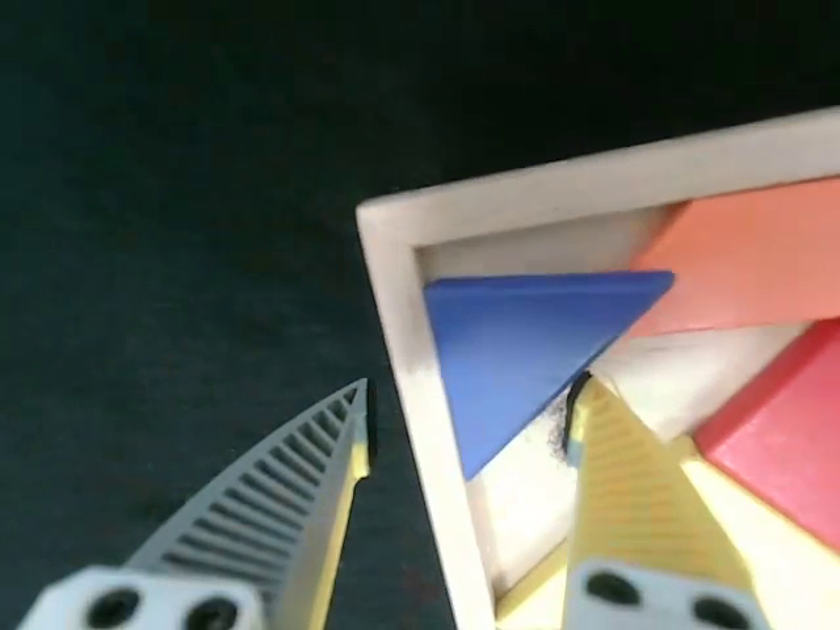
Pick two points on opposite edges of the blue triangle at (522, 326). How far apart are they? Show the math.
Physical size ~ 2.8 cm
Edge pixels: (475, 278), (572, 378)
Size in pixels = sqrt((572 - 475)**2 + (378 - 278)**2) = 139 px
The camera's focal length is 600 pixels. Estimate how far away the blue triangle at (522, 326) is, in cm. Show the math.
Distance = focal length * physical size / size in pixels = 600 * 2.8 / 139 = 12.1 cm
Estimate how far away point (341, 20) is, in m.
0.113
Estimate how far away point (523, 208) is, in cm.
11.2
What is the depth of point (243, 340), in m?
0.142
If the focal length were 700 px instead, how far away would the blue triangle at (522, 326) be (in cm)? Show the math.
Distance = focal length * physical size / size in pixels = 700 * 2.8 / 139 = 14.1 cm
